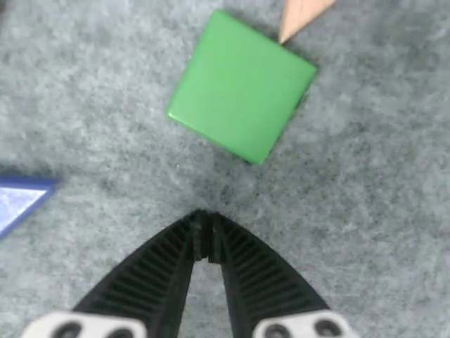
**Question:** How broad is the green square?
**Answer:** 3.5cm.

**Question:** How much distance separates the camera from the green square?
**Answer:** 9.5cm.

